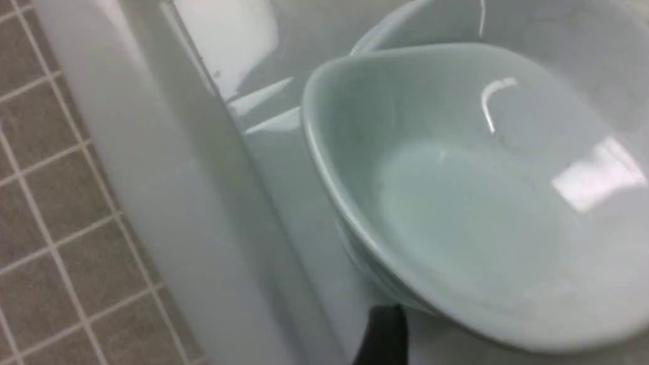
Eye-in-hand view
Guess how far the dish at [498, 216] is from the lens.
about 7.9 inches
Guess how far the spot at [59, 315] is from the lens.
about 12.3 inches
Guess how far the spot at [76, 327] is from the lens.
about 12.2 inches
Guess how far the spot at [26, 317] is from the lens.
about 12.3 inches
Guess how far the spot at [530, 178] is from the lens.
about 8.1 inches
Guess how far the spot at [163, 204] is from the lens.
about 7.4 inches
